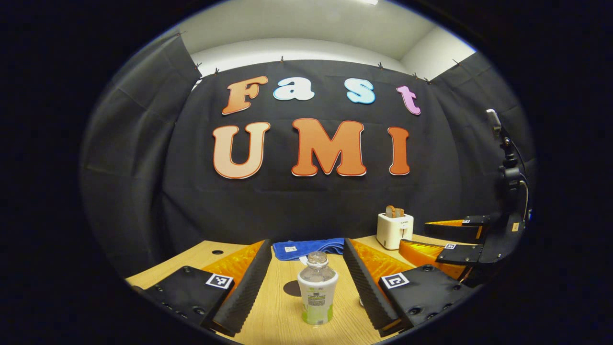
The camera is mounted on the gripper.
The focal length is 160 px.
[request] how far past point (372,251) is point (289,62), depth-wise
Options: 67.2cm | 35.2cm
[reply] 67.2cm
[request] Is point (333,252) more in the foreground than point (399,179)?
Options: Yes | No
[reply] Yes
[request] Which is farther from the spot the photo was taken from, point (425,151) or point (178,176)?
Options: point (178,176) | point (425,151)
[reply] point (425,151)
